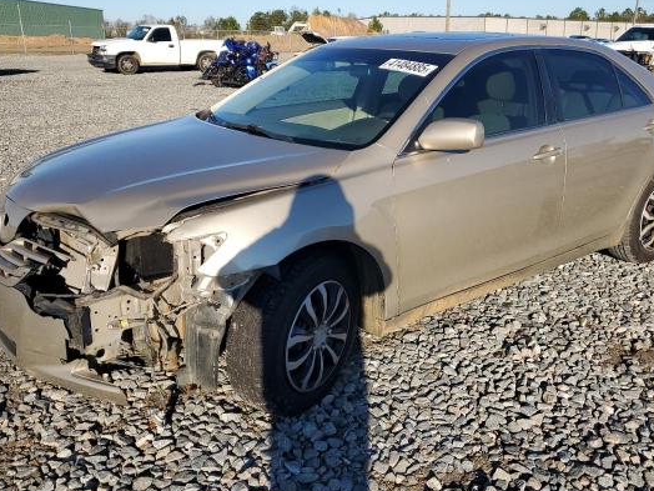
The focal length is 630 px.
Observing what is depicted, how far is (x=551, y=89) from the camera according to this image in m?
3.90

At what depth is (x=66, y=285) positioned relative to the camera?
113 inches

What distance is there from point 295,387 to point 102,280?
0.99 metres

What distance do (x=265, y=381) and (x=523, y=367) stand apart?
153 centimetres

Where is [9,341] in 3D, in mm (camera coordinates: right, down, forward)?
(-1440, 435, 2903)

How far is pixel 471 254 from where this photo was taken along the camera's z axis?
3.50 m

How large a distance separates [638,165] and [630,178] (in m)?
0.12

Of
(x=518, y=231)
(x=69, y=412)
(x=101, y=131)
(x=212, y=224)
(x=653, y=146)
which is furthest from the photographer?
(x=101, y=131)

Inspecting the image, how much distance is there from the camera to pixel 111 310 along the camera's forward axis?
2.70m

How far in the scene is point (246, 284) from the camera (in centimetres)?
268

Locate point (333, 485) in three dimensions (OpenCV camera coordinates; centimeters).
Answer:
(3, 99, 262)

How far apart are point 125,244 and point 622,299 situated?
3.41m

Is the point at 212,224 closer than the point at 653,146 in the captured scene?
Yes

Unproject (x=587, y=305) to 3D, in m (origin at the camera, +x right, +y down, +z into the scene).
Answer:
(1.80, 0.41, 4.30)

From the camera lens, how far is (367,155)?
3.08 m

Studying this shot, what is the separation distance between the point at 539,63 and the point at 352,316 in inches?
81.3

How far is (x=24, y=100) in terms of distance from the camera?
15.2 metres

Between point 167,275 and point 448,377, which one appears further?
point 448,377

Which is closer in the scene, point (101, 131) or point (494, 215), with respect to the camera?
point (494, 215)

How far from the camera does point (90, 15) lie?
166 ft

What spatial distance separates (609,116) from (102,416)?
362 cm

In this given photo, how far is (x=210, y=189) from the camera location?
8.99 feet

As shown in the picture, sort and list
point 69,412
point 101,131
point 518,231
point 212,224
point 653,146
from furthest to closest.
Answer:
point 101,131, point 653,146, point 518,231, point 69,412, point 212,224
